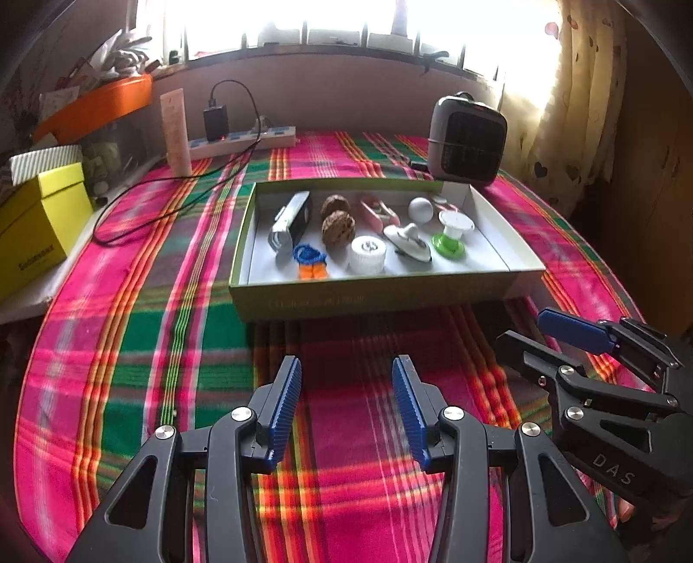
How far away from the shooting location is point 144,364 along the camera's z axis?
140mm

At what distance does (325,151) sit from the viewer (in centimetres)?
41.5

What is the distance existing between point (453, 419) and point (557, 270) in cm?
28.1

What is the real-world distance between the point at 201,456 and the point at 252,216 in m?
0.200

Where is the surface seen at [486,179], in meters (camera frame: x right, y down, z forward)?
(0.214, -0.175, 0.343)

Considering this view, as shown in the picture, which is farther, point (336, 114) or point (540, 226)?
point (336, 114)

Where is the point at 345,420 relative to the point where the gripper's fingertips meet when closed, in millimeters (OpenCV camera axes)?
(0, 34, 3)

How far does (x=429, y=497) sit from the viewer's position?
0.340 feet

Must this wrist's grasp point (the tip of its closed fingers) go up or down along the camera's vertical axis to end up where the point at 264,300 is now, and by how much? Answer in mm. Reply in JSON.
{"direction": "up", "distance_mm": 31}

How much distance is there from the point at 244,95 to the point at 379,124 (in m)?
0.336

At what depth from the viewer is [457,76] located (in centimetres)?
49.4

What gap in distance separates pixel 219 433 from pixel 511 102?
35.06 inches

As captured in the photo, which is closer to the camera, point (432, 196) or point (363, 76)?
point (432, 196)

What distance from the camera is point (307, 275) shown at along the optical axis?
0.625 feet

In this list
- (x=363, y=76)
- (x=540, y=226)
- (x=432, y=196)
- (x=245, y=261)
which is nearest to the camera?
(x=245, y=261)

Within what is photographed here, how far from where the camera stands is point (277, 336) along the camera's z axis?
0.167 meters

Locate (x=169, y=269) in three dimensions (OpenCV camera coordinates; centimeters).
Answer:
(-15.8, -2.2, 20.1)

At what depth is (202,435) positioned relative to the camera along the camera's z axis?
0.224 ft

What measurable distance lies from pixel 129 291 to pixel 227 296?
104mm

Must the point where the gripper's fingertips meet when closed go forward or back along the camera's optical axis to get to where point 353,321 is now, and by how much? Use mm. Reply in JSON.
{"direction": "forward", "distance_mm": 48}

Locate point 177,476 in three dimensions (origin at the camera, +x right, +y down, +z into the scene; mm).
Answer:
(-47, 51, 51)

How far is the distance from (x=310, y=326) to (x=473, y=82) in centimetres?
79.3

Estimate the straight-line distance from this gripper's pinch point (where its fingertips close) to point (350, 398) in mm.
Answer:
27

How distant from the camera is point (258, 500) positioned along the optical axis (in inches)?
3.88

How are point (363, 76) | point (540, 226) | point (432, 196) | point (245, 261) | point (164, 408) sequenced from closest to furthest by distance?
point (164, 408), point (245, 261), point (432, 196), point (540, 226), point (363, 76)

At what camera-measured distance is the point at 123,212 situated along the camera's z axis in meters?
0.268

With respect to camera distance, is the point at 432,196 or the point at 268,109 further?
the point at 268,109
